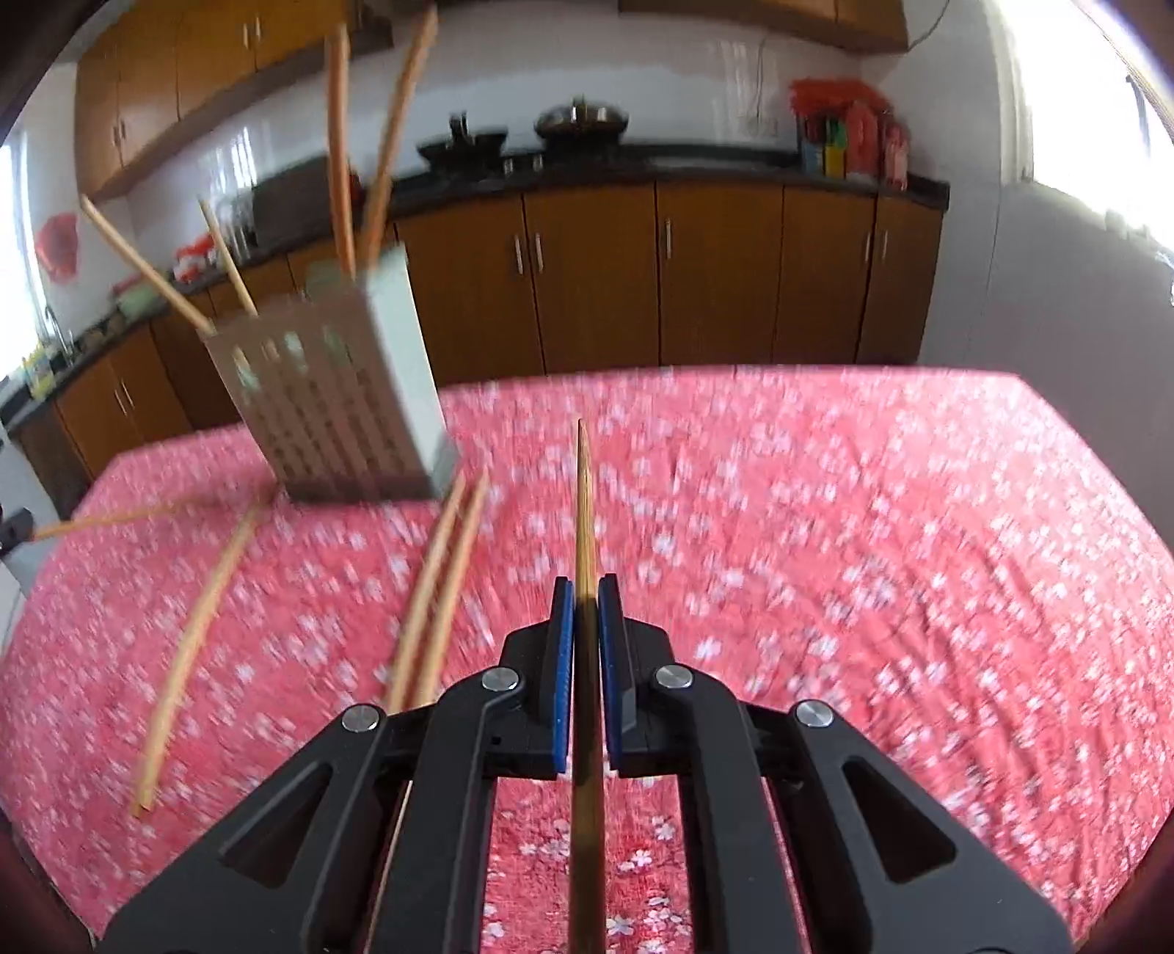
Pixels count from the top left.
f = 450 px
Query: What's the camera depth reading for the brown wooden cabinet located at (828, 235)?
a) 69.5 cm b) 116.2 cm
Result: b
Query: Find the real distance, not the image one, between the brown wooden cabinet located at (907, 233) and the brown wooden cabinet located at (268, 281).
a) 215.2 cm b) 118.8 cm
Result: a
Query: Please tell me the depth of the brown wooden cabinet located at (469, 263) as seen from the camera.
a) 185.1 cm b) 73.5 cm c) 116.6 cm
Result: c
